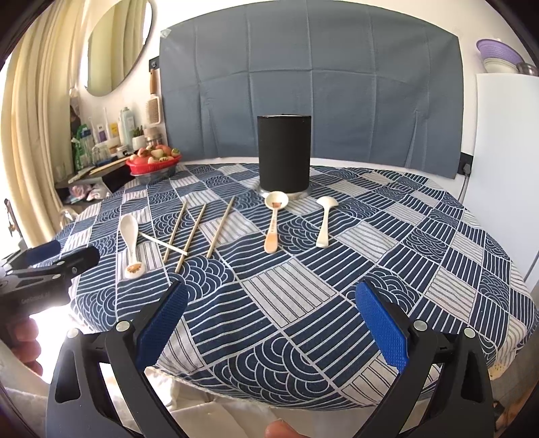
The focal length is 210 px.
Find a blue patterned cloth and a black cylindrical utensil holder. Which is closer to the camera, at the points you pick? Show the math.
Blue patterned cloth: at (274, 329), depth ≈ 16.6 cm
Black cylindrical utensil holder: at (283, 135), depth ≈ 34.0 cm
Compare the depths: 16.6 < 34.0
Closer: blue patterned cloth
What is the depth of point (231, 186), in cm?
46.6
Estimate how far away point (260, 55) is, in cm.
50.5
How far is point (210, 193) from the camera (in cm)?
43.9
